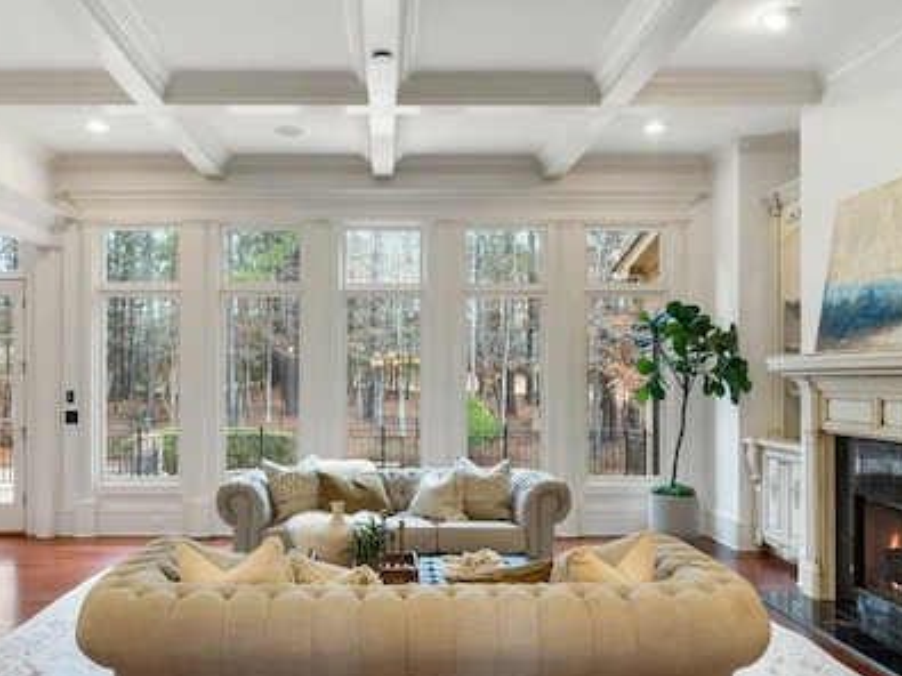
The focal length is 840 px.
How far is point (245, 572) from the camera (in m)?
2.791
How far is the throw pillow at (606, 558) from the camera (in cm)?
286.1
